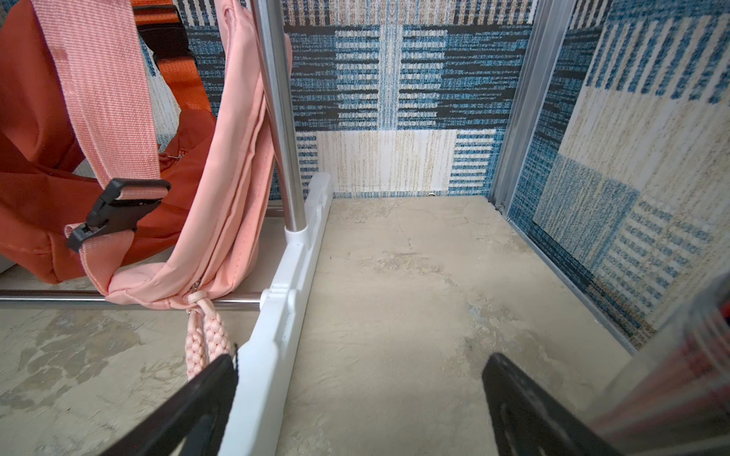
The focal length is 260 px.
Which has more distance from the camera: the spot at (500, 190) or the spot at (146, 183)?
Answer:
the spot at (500, 190)
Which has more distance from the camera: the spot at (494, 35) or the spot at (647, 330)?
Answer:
the spot at (494, 35)
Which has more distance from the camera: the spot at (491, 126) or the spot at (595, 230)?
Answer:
the spot at (491, 126)
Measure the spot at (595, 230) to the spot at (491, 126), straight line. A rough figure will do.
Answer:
23 cm
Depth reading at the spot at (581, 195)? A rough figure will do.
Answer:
35 cm
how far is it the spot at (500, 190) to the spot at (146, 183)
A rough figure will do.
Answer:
53 cm
